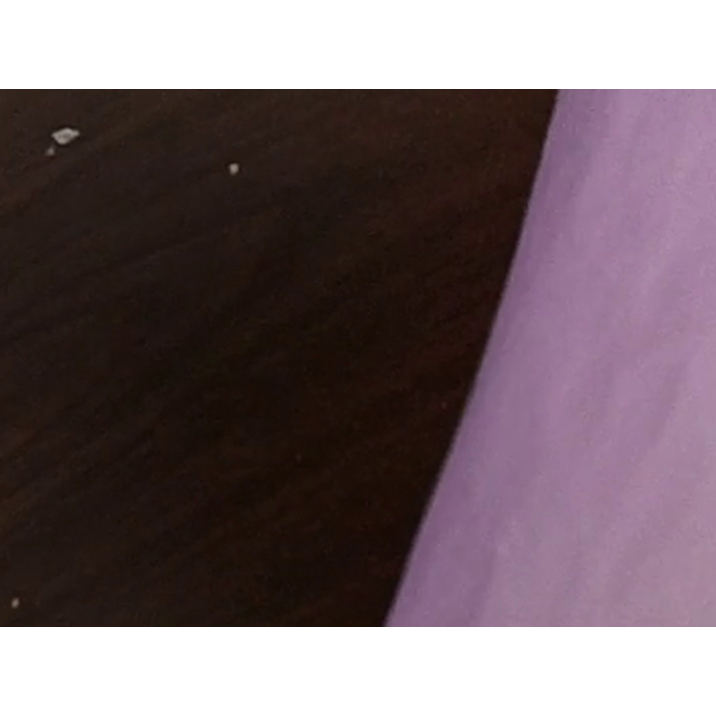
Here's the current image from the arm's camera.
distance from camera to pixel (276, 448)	0.178 m
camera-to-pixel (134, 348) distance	0.181 m
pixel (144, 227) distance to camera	0.183 m
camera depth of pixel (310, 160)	0.181 m
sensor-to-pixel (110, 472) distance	0.180 m
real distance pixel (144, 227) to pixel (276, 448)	0.072 m
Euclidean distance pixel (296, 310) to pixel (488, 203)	0.059 m
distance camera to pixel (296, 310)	0.180 m
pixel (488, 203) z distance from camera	0.178 m
